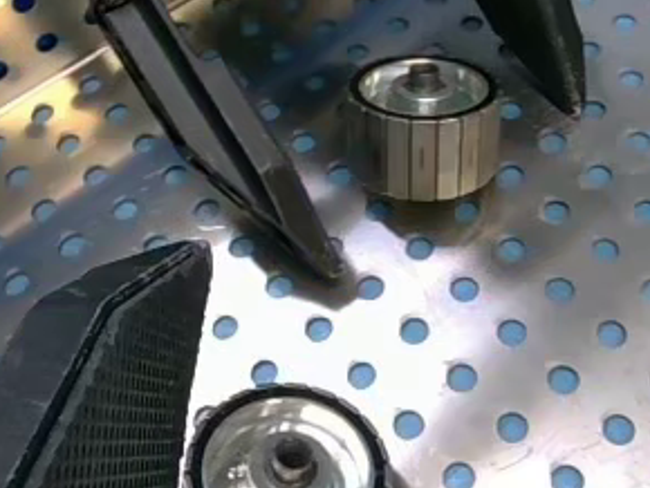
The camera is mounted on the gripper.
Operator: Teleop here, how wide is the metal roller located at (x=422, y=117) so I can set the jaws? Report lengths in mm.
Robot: 34
